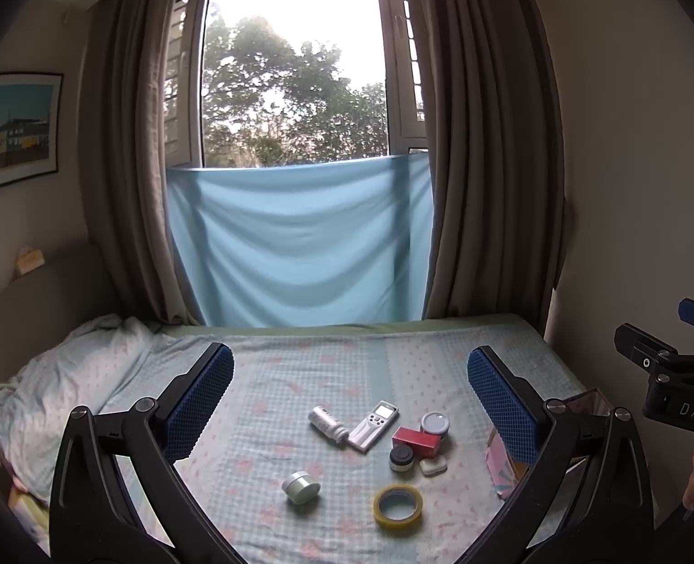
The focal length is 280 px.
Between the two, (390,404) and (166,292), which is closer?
(390,404)

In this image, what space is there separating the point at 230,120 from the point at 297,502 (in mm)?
1357

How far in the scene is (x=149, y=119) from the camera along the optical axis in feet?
2.374

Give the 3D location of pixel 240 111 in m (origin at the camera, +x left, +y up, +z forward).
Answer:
(0.474, 0.741, 0.999)

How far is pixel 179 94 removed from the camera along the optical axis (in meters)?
0.903

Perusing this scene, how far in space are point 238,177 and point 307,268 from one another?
49.9cm

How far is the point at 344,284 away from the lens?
1237 mm

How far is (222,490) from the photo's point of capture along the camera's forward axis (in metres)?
0.446

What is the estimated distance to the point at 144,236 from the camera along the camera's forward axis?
933 mm

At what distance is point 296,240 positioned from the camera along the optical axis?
3.817ft

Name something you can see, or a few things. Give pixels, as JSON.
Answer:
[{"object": "window", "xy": [298, 80]}]

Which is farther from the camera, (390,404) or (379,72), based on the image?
(379,72)

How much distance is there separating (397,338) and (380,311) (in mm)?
347

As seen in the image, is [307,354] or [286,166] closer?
[307,354]

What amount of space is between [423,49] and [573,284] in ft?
3.456

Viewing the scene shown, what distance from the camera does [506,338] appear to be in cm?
86.3

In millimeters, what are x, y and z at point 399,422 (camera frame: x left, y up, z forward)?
(-130, -355, 634)

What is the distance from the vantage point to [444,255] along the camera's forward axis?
38.37 inches
